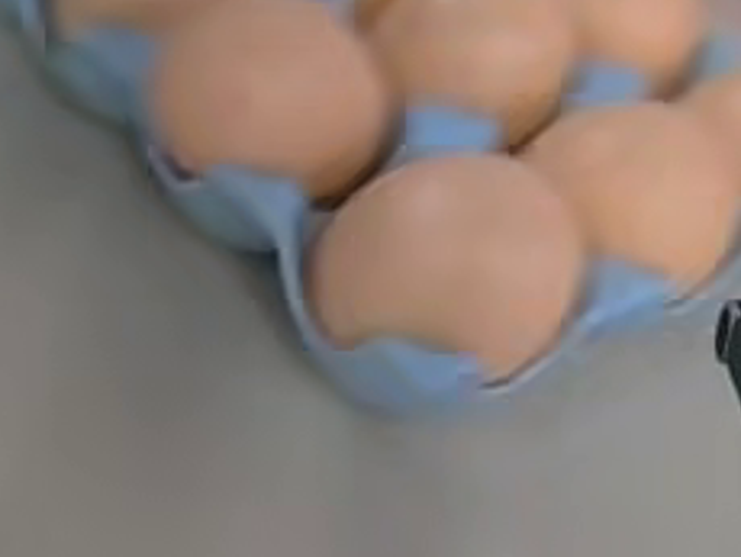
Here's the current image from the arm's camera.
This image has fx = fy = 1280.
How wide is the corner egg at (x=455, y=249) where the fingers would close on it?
Close to 4.5 cm.
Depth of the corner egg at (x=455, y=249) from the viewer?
Somewhere near 21.5 cm.
